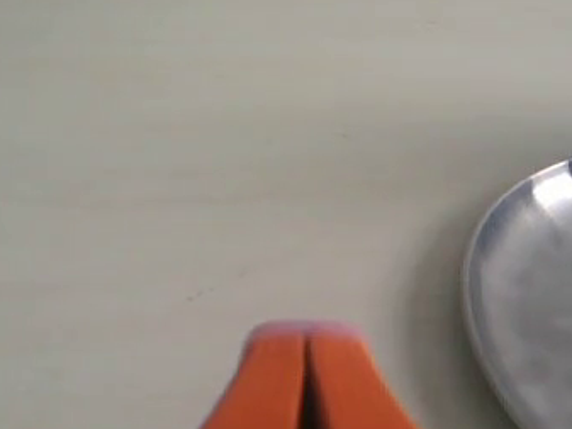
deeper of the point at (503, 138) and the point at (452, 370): the point at (503, 138)
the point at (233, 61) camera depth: 21.4 inches
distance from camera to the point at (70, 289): 14.8 inches
